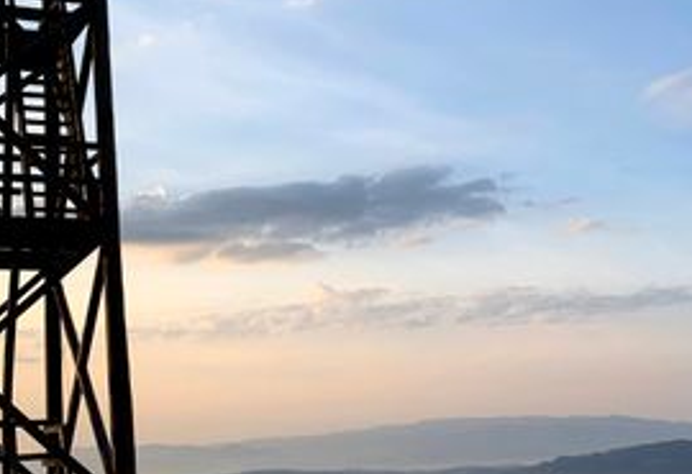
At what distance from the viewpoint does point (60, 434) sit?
585 inches

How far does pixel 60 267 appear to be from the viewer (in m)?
12.5

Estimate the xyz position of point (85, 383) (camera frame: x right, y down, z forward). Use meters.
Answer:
(-3.17, 1.79, 12.87)

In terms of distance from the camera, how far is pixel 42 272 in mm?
12336

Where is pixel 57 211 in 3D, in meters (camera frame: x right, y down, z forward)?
(-3.34, -0.31, 12.22)

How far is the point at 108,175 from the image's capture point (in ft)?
39.1

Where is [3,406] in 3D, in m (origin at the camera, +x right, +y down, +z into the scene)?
(-3.71, 1.85, 11.56)

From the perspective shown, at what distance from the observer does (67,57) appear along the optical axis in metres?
14.0

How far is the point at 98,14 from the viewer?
12560 millimetres

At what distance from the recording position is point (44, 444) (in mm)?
12052

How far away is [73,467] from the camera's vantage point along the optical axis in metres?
12.0

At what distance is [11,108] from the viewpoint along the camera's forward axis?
12.7 meters
